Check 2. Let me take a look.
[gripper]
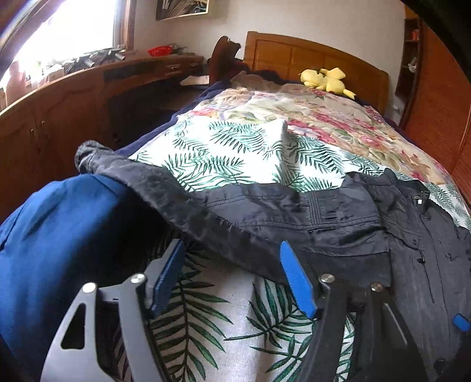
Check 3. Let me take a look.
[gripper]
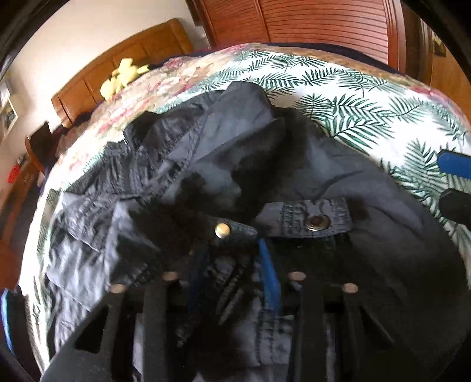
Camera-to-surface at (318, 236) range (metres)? 0.107
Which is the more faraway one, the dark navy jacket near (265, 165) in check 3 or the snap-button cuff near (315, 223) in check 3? dark navy jacket
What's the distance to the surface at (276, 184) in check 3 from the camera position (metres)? 0.171
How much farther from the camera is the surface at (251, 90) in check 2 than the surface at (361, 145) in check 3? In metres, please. 0.751
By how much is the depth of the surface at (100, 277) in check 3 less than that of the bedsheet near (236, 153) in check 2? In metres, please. 0.196
